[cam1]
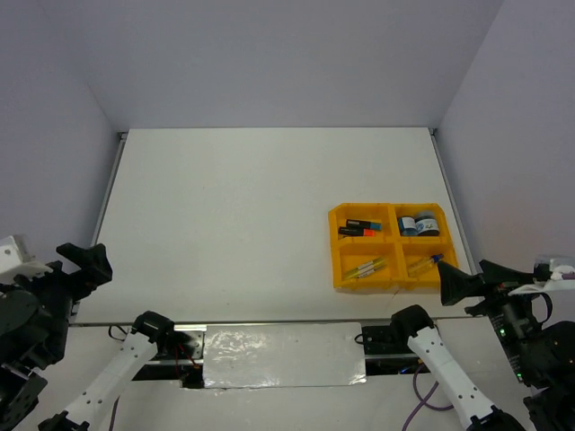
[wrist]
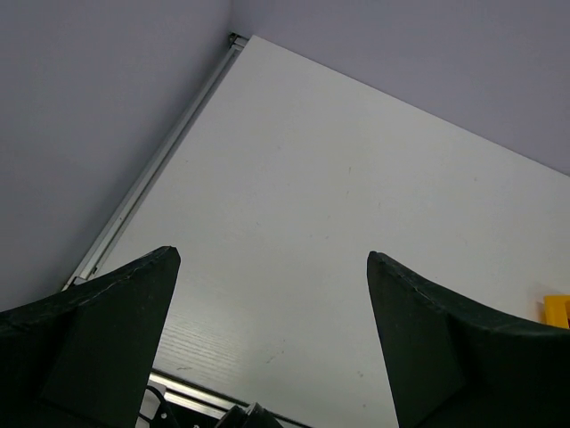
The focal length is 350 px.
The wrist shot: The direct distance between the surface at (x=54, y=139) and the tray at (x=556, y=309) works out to 775 mm.
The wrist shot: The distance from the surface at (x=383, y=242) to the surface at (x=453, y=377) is 557 mm.
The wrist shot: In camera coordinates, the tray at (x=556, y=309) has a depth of 590 mm.
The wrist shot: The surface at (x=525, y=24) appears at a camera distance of 617 mm.
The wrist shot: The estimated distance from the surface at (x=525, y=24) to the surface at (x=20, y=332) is 816 mm.
